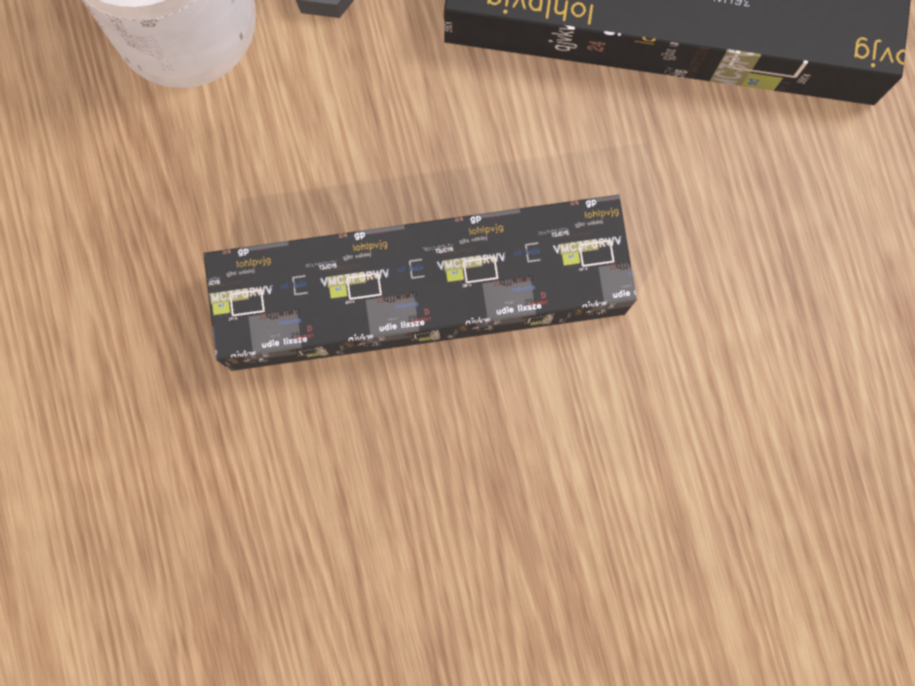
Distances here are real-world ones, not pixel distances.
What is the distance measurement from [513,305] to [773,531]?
15.8 centimetres

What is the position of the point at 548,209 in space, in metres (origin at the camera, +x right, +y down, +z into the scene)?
(0.039, -0.058, 0.587)

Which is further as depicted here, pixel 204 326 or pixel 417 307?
pixel 204 326

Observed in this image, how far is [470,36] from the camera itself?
62.6cm

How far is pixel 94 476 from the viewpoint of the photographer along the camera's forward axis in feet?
2.010

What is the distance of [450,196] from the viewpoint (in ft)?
2.070

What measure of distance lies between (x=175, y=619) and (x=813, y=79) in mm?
375

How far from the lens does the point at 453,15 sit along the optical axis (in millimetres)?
605

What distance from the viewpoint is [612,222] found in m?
0.586

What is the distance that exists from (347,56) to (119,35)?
111 millimetres

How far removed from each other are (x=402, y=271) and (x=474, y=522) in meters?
0.119

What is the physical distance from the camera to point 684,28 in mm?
599

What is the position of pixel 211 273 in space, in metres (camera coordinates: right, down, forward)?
(-0.105, -0.030, 0.582)

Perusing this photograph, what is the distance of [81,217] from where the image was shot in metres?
0.629

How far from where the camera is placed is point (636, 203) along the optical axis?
63.1cm

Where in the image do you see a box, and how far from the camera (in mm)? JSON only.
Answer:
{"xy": [419, 283], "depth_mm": 582}

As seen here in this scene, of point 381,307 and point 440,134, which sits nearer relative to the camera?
point 381,307
